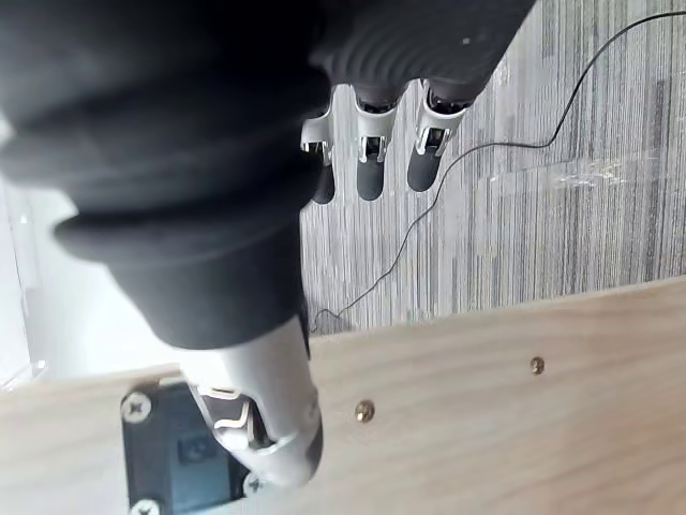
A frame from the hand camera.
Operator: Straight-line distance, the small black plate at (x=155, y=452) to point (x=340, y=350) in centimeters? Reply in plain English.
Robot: It comes to 7.3 cm.
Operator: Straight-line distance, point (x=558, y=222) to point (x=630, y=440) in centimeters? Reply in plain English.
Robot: It comes to 70.4 cm.
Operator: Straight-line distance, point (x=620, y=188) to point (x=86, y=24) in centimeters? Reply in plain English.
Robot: It comes to 87.5 cm.
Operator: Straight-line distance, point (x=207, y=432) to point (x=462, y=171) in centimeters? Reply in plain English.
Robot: It comes to 90.8 cm.
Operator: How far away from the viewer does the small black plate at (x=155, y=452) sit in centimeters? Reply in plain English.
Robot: It's roughly 10.5 cm from the lens.
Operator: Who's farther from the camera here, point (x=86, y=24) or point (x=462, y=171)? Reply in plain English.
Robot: Point (x=462, y=171) is the farther one.
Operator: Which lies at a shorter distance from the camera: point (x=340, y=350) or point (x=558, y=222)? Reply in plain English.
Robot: Going with point (x=340, y=350).
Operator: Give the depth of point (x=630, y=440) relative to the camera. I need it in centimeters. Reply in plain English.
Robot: Around 19.9 cm.
